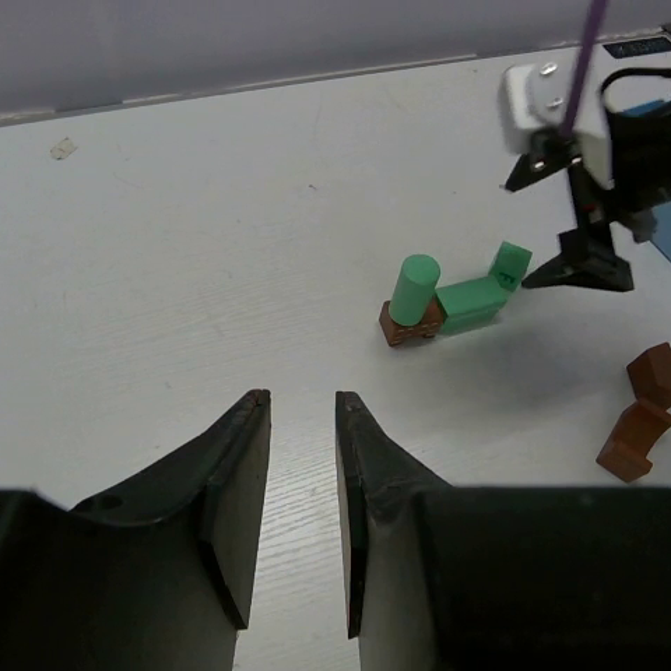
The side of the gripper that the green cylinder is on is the right.
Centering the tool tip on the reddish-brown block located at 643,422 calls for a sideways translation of 26 centimeters right.
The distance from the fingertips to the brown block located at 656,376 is 41 centimeters.
